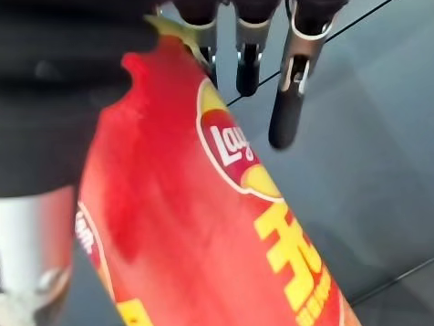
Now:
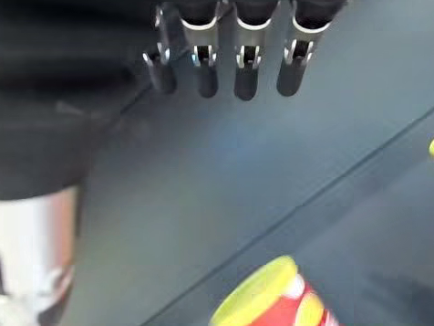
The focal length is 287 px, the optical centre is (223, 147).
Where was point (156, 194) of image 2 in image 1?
hidden
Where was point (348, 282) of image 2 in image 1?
[299, 190]
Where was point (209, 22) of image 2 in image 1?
on the gripper
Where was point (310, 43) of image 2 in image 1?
on the gripper
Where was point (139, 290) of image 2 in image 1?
hidden
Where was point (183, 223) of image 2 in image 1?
hidden
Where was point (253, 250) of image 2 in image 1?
hidden
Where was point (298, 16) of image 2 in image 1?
on the gripper
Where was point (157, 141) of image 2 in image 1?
hidden
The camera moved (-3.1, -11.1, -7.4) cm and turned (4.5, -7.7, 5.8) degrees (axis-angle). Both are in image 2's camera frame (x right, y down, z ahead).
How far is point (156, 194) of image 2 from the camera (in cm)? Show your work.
Match in image 1: hidden, so can't triangulate
Depth by eye ~ 43.2 cm
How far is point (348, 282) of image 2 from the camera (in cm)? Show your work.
Match in image 1: (299, 190)
Lens distortion: small
Without the rotation = (299, 190) rotated by (-4.5, 7.7, -5.8) degrees = (349, 206)
Disparity in y = 206 - 282 = -76 px
Pixels from centre = 206 - 147 = 59 px
Depth = (focal length * move down - pixels from centre * move ahead) / disparity = (287 * (-11.1) - 59 * (-7.4)) / (-76) = (-3185.7 - (-436.6)) / (-76) = -2749.1 / (-76) = 36.2 cm
